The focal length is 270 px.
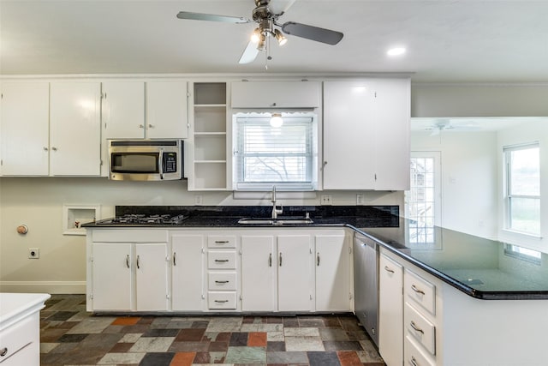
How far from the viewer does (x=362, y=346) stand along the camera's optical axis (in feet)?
7.24

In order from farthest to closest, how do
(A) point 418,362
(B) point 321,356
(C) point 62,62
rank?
(C) point 62,62 → (B) point 321,356 → (A) point 418,362

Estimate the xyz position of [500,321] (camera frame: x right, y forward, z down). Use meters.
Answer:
(0.96, 1.17, 0.59)

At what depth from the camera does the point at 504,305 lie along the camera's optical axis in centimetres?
116

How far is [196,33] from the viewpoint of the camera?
7.11 ft

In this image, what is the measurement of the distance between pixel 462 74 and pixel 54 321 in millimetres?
4848

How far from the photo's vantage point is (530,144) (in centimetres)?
460

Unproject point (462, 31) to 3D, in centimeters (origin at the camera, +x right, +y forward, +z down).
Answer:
(146, 213, -117)

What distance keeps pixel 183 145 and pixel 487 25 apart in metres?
2.87

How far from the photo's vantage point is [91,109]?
2.99 meters

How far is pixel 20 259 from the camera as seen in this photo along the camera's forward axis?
3281 millimetres

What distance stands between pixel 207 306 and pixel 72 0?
2.63 meters

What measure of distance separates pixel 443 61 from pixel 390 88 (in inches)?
20.7

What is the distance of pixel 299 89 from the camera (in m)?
2.99

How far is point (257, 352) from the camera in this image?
2125 mm

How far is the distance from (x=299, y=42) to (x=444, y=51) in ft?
4.38

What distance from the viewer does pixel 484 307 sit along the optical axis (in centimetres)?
119

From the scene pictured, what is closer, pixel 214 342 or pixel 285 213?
pixel 214 342

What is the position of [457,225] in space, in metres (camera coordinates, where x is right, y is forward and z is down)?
(3.67, 5.50, 0.86)

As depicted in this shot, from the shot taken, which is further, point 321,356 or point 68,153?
point 68,153

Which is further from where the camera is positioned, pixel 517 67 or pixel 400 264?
pixel 517 67

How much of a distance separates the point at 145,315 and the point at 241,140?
2114mm

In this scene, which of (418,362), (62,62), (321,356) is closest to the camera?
(418,362)
